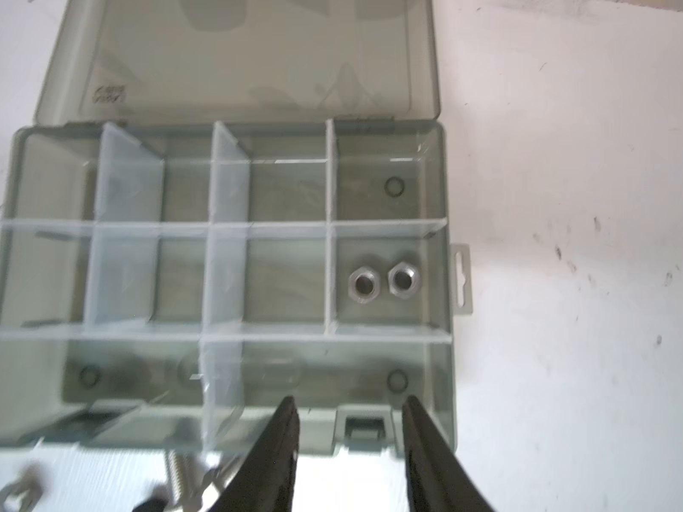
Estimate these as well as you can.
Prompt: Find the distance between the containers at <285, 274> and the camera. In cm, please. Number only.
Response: 22.7

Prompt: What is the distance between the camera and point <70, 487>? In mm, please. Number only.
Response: 221

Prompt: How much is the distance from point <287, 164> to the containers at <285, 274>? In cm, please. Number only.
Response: 8.3

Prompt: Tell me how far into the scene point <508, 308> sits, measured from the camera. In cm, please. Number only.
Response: 21.9

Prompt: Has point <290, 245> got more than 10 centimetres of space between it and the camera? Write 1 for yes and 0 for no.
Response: 1

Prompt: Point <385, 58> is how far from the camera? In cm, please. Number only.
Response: 24.8

